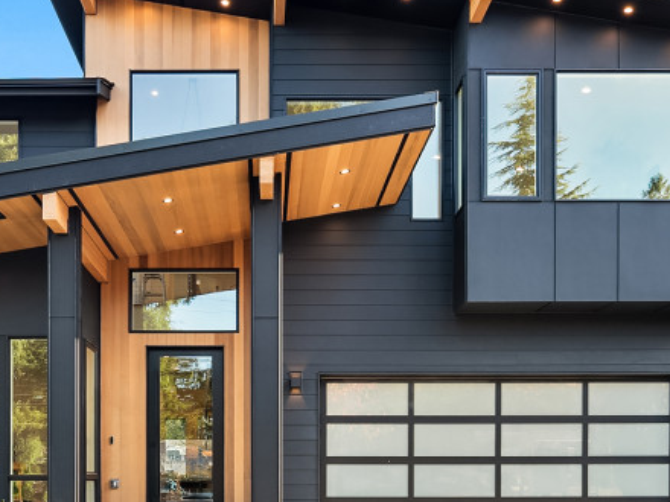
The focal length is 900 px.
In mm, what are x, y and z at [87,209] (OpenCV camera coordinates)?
(-2406, -404, 8610)

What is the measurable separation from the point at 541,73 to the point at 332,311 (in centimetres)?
344

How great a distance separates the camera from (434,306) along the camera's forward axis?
411 inches

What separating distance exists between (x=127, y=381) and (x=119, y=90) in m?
3.52

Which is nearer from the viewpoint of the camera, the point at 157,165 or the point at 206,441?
the point at 157,165

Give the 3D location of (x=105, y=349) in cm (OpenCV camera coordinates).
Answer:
(-272, 116, 1042)

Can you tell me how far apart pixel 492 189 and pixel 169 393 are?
171 inches

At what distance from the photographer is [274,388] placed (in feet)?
27.1

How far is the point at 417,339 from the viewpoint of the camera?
1039cm

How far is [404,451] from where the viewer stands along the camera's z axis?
34.0ft

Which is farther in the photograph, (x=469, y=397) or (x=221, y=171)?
(x=469, y=397)

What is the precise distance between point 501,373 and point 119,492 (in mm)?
4641

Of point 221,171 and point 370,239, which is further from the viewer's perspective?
point 370,239

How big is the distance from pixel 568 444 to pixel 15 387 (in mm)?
6359

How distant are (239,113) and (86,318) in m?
3.12

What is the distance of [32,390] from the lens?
31.7 feet

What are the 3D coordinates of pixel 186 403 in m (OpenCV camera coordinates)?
(-1.77, 1.81, 10.43)

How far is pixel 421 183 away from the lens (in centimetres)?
1069

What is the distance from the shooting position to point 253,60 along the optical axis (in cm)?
1106

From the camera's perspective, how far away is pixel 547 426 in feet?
34.5

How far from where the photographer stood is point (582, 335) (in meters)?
10.5
